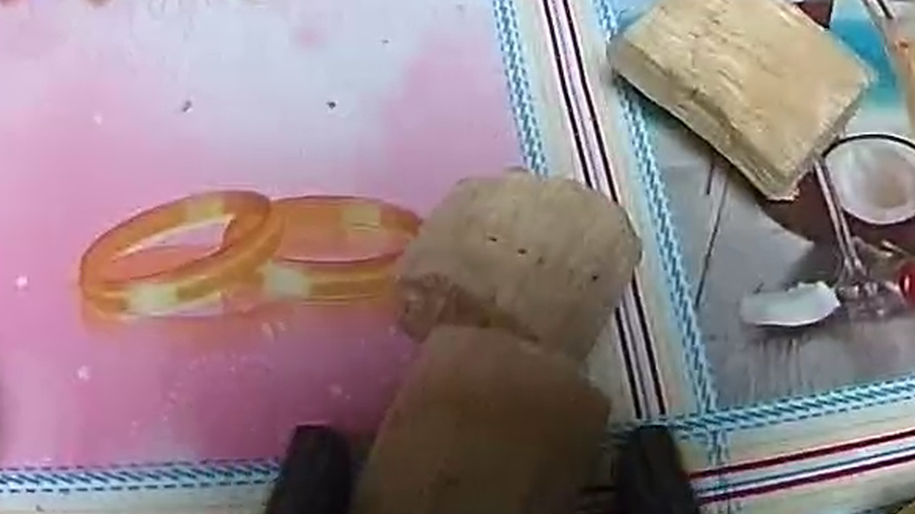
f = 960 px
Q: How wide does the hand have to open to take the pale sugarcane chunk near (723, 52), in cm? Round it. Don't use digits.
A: Three centimetres
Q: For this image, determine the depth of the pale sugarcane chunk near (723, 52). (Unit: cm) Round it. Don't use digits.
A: Fourteen centimetres
